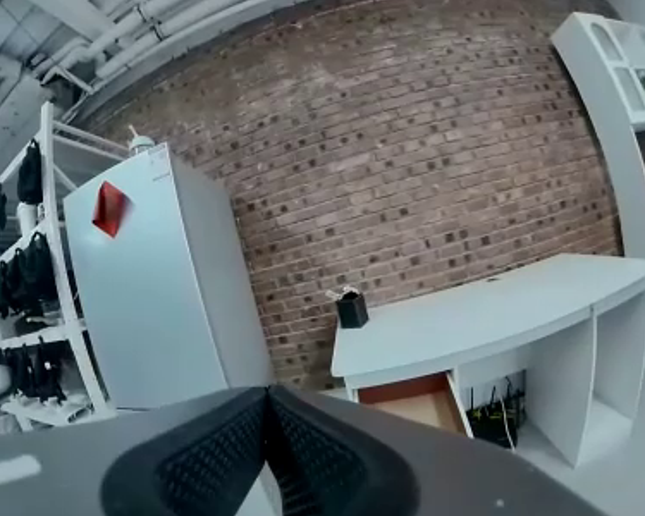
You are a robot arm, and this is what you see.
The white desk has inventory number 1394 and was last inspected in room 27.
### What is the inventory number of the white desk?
The white desk's inventory number is 1394.

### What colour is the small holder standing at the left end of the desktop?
Black

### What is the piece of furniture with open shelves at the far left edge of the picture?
A shelving rack

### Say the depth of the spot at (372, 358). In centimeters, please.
73.5

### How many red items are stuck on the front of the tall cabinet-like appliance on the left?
One

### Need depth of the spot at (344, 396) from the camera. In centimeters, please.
126.7

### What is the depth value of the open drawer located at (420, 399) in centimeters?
79.6

